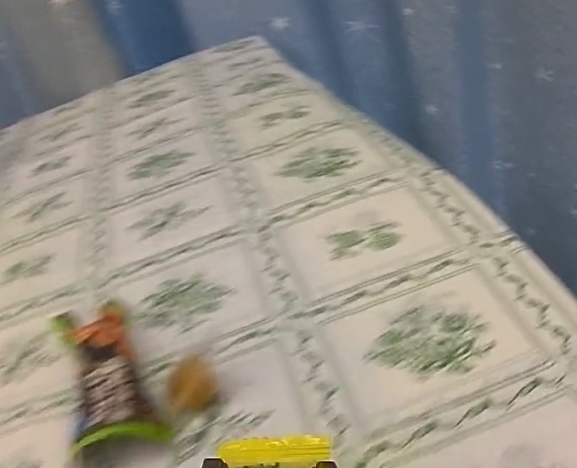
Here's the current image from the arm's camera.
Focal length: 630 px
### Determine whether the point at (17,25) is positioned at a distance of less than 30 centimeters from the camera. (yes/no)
no

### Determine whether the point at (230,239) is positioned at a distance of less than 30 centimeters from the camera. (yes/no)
no

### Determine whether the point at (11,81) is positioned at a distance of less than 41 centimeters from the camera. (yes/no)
no

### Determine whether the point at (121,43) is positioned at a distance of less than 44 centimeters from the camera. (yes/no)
no

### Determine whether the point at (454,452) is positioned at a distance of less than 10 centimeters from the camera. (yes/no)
no

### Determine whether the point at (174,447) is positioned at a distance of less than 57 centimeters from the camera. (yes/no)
yes

